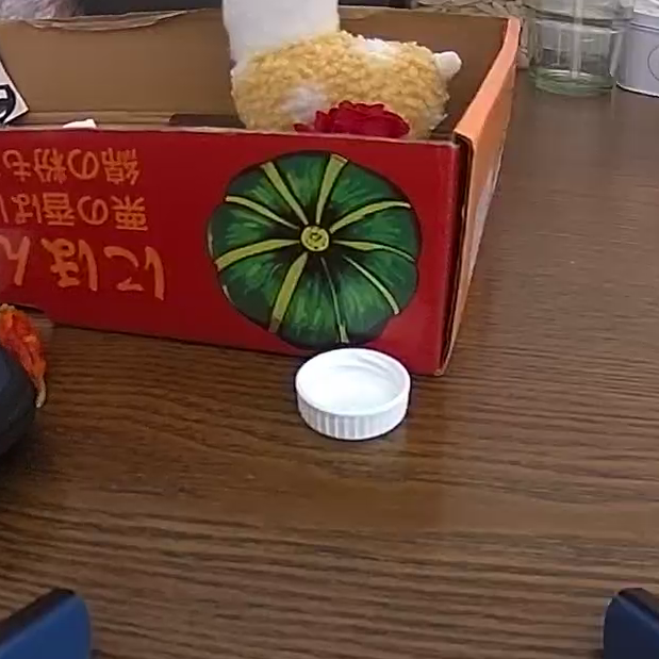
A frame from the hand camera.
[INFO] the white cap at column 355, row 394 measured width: 3 cm
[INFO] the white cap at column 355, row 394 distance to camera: 21 cm
